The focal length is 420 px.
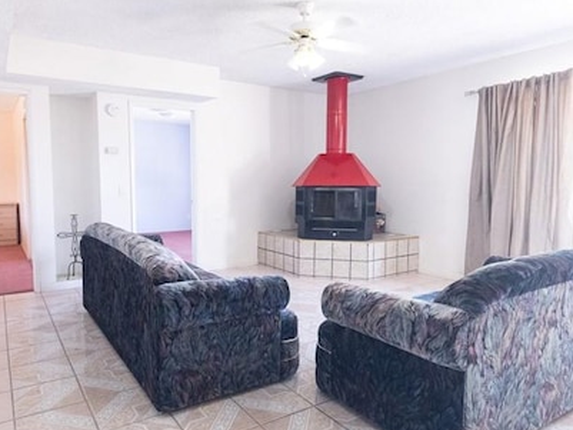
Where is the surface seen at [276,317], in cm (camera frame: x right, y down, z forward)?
(-6, 57, 233)

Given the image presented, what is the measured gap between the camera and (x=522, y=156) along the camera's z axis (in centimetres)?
418

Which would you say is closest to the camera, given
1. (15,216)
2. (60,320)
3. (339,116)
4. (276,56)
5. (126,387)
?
(126,387)

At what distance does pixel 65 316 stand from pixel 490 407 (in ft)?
10.4

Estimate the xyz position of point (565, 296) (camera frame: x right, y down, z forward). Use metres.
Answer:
(1.22, 0.36, 2.00)

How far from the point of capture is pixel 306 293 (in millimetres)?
4316

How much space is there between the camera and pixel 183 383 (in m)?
2.06

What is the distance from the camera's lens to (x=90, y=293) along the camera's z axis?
3.35m

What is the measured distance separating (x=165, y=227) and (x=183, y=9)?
21.1 feet

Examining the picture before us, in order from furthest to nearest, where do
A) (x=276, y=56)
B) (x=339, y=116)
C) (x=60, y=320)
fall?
(x=339, y=116)
(x=276, y=56)
(x=60, y=320)

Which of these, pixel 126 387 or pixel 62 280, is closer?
pixel 126 387

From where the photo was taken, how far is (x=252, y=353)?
2265mm

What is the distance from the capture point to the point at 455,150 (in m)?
4.93

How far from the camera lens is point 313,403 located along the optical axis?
223 cm

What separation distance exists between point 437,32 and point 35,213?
160 inches

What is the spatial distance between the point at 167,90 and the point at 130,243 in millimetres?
2336

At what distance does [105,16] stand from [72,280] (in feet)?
8.99

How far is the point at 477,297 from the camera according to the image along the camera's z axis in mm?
1633

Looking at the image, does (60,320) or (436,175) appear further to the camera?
(436,175)

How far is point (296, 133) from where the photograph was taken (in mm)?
5979

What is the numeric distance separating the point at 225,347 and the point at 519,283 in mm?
1357

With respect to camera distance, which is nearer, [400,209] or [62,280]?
[62,280]

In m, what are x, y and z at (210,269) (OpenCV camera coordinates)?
(-0.98, 0.69, 5.30)
